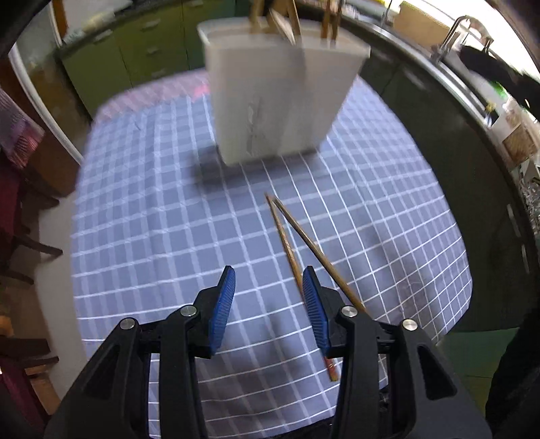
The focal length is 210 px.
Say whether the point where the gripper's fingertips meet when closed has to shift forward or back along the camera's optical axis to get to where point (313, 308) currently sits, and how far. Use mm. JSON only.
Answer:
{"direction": "back", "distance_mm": 39}

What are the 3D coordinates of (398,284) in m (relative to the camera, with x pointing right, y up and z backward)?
(0.164, -0.079, -0.215)

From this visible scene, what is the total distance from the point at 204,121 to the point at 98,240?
0.221 metres

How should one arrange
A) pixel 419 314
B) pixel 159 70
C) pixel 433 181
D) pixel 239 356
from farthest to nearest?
pixel 159 70
pixel 433 181
pixel 419 314
pixel 239 356

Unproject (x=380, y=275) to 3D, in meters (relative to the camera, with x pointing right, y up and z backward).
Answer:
(0.136, -0.064, -0.217)

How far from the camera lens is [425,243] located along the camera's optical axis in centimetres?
24.0

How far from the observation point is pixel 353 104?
12.90 inches

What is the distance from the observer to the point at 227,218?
0.732 feet

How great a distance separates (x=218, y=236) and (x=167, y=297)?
8.6 centimetres

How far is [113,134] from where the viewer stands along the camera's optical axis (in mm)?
253

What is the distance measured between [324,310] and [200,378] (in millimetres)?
172

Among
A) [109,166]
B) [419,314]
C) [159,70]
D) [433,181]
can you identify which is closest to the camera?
[419,314]

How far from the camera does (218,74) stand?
122 mm

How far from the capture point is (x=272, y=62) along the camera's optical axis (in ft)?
0.400

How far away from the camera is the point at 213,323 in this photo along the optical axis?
74mm

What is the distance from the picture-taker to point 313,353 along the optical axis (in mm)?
180

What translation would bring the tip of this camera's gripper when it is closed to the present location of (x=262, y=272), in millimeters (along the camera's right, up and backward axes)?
(-5, -17, -76)

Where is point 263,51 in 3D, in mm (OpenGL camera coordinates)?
(-3, 120, -110)

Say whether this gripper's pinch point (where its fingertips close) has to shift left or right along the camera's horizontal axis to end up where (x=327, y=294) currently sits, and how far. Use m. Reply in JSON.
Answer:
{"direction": "right", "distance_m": 0.028}

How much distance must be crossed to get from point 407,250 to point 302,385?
0.695ft

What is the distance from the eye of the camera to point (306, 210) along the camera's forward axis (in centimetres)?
23.6

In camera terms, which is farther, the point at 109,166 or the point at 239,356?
the point at 109,166

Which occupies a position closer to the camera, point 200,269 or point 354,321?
point 354,321

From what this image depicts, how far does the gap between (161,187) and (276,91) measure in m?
0.172

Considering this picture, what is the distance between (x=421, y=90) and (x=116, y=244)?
921 millimetres

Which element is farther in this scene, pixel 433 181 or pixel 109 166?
pixel 433 181

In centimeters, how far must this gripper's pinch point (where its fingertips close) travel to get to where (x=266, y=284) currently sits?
7.8
